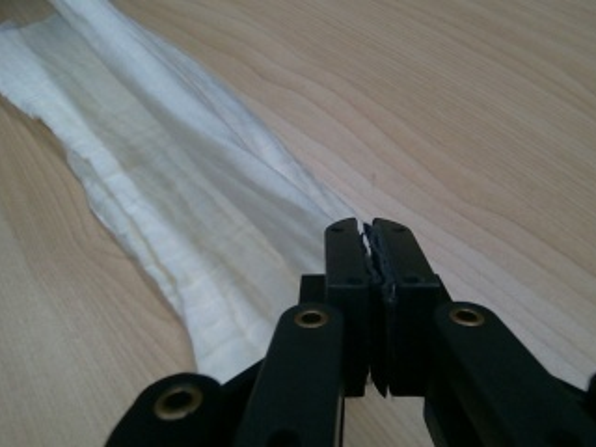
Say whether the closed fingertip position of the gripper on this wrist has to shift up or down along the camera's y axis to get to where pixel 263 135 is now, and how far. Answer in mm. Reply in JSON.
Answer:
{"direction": "up", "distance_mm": 50}

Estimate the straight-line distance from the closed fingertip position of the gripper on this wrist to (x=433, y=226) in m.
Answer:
0.068

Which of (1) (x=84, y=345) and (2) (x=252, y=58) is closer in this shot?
(1) (x=84, y=345)

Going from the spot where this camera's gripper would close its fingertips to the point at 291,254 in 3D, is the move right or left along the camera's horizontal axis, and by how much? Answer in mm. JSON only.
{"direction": "left", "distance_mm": 20}

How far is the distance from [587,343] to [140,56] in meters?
0.266

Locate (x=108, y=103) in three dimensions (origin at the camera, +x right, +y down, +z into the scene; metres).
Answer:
(-0.104, -0.066, 0.232)

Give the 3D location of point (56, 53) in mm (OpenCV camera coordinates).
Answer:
(-150, -107, 265)

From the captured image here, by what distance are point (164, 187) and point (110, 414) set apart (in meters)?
0.096

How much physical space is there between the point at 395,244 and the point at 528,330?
0.087 m

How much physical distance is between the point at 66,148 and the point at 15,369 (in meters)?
0.111

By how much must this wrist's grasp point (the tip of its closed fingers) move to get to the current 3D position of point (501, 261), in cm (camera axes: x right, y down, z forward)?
(6.3, 0.9, 4.3)

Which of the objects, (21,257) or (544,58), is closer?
(21,257)

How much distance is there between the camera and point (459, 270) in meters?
0.154

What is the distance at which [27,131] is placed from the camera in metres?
0.227

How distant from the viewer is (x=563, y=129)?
19.0 centimetres

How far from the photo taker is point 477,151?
0.187 m

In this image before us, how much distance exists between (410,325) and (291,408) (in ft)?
0.099

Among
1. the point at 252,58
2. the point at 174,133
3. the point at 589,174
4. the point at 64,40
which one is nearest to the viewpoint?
the point at 589,174

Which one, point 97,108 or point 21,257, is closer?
point 21,257

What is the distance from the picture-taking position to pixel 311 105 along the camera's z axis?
0.217 metres

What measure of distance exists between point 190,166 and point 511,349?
0.167 meters

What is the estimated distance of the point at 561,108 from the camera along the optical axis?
0.198m

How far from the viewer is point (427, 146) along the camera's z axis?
19.2cm

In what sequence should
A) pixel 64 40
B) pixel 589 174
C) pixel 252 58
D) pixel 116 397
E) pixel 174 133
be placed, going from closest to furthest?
pixel 116 397, pixel 589 174, pixel 174 133, pixel 252 58, pixel 64 40

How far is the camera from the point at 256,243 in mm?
168

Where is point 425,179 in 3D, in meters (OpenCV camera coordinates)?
(0.059, -0.020, 0.181)

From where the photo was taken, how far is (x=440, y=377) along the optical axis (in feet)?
0.219
